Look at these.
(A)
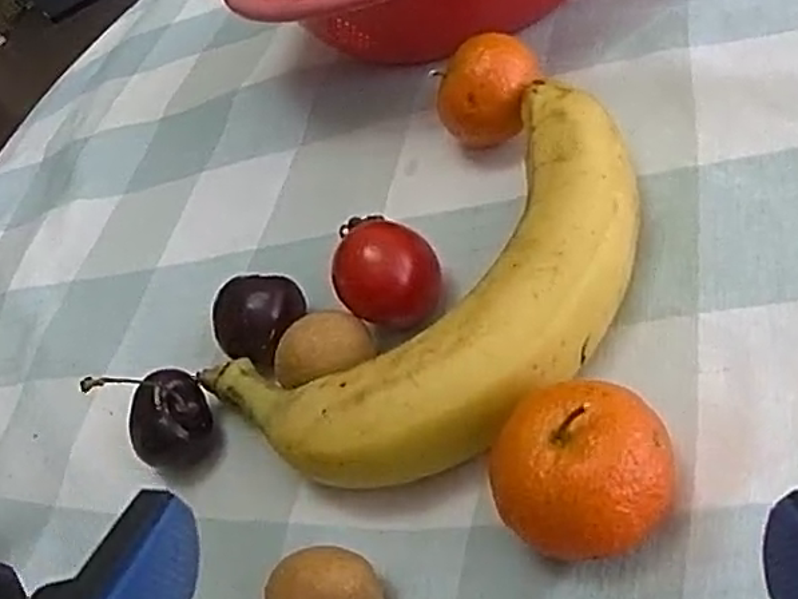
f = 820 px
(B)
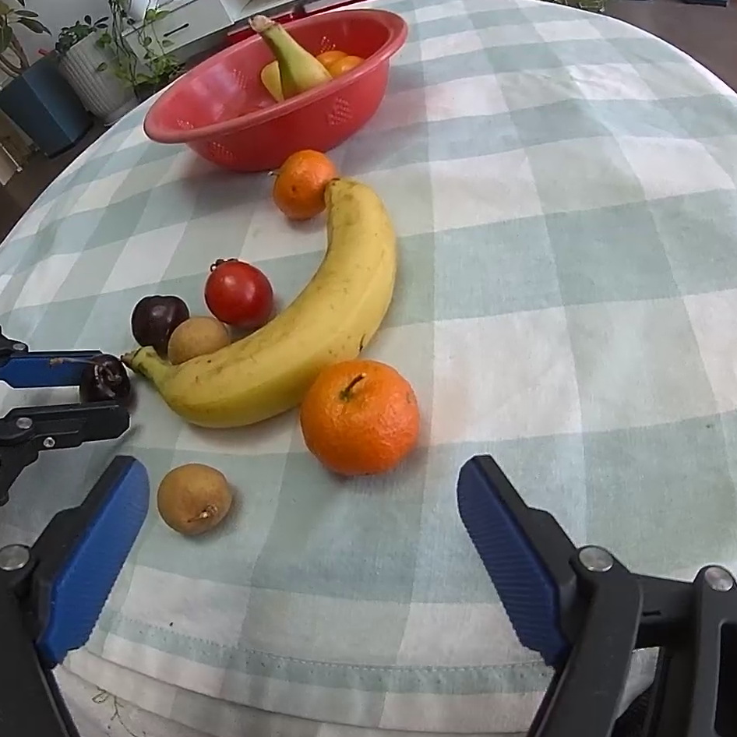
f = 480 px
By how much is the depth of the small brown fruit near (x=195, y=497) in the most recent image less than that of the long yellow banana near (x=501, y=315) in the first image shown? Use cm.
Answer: 3.6
